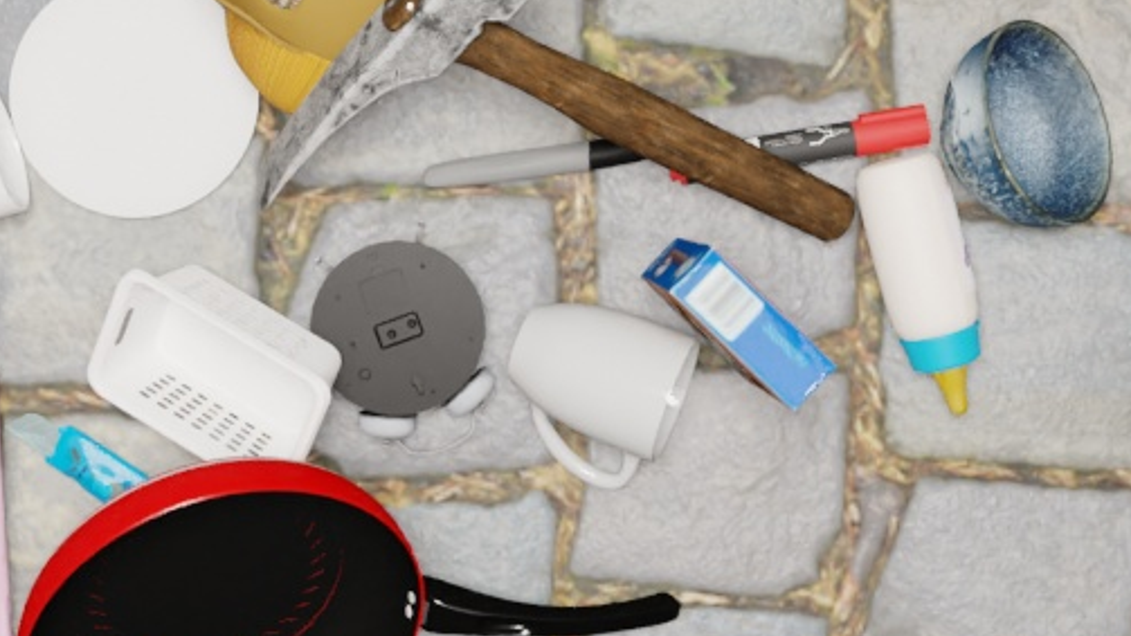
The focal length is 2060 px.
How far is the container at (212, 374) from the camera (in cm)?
109.7
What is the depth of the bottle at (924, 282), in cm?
113.3
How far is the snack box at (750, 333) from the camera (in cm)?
107.8
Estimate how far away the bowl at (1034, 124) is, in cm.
112.3
